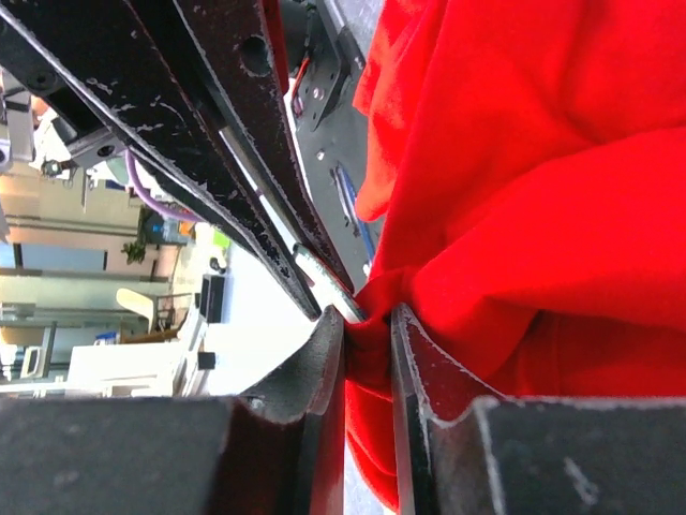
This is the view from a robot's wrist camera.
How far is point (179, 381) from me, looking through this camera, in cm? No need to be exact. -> Approx. 92cm
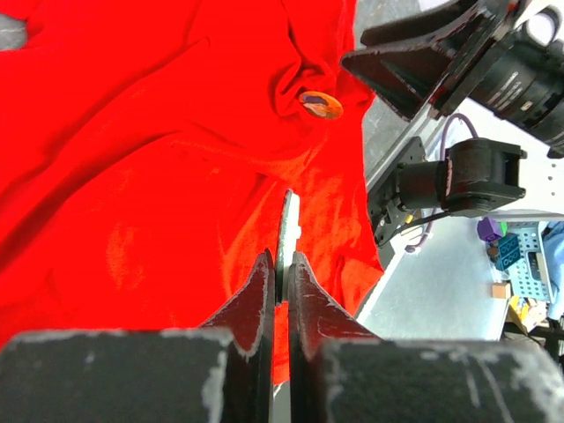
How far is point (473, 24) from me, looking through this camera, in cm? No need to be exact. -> Approx. 25cm
